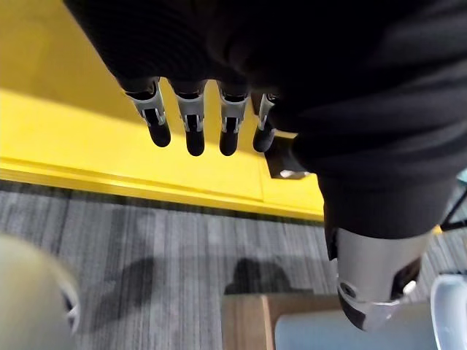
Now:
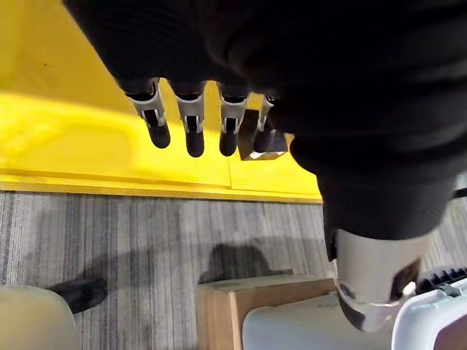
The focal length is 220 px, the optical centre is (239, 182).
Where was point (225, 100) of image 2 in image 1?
on the gripper
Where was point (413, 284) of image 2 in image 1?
on the gripper
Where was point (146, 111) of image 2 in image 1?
on the gripper
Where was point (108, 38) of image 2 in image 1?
on the gripper
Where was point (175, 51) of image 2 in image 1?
on the gripper
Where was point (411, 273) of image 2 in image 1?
on the gripper
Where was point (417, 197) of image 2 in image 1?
on the gripper
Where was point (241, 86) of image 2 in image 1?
on the gripper
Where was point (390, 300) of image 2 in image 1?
on the gripper
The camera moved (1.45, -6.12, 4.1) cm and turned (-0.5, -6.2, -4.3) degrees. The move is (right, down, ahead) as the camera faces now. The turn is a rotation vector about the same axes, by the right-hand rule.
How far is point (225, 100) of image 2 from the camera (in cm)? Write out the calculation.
Match in image 1: it moves with the camera, so can't triangulate
Depth by eye: about 13.7 cm
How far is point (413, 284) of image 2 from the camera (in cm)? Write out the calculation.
Match in image 1: it moves with the camera, so can't triangulate
Depth by eye: about 8.7 cm
